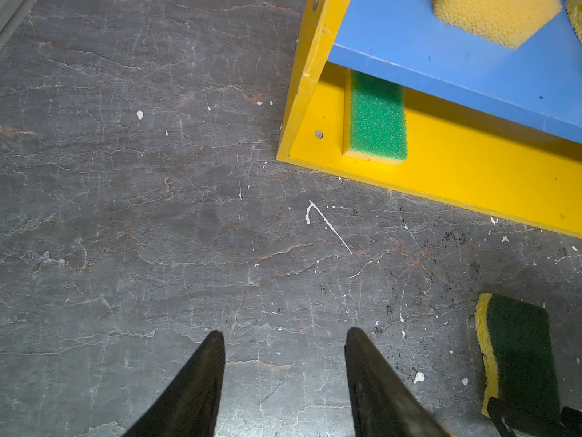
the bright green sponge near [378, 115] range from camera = 0.275 metres.
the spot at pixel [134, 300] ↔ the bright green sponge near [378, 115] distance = 0.301 metres.
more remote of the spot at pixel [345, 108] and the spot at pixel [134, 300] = The spot at pixel [345, 108].
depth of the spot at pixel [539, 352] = 0.255 metres.
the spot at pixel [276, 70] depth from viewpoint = 0.304 metres.
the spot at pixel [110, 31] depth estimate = 0.269 metres.
